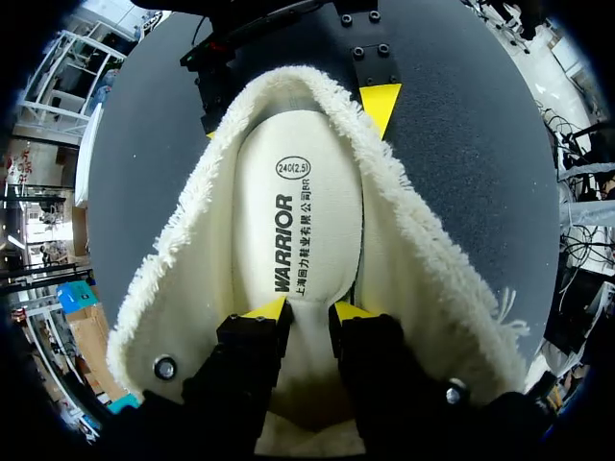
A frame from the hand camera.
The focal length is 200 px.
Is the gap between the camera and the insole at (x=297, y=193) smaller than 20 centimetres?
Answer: Yep
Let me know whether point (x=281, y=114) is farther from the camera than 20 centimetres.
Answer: Nope
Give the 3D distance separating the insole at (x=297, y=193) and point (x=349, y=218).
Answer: Roughly 2.5 centimetres
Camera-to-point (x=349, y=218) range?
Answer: Roughly 8.7 centimetres
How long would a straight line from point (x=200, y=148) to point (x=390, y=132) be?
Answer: Roughly 13.7 centimetres
